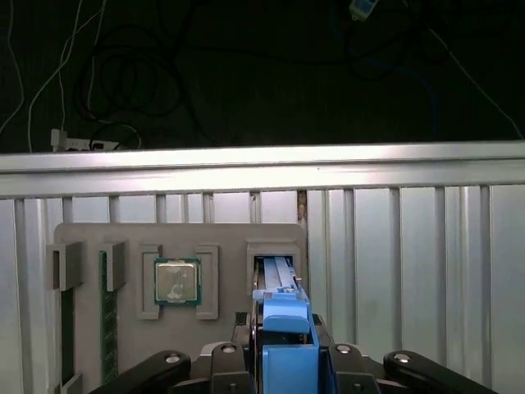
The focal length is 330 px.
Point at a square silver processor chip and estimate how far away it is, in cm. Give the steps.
Pixel: (177, 280)
Opposite edges: (154, 281), (199, 281)
Apparent size = 199 - 154 = 45 px
Actual size ~ 3.6 cm
Distance = focal length * actual size / apparent size = 330 * 3.6 / 45 = 26.4 cm
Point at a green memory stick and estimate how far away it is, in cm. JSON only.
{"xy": [102, 316], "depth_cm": 25.1}
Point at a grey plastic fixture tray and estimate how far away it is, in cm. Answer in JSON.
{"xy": [222, 238], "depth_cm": 26.7}
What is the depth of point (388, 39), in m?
1.10
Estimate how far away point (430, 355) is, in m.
0.28
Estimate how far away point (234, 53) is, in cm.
109.1
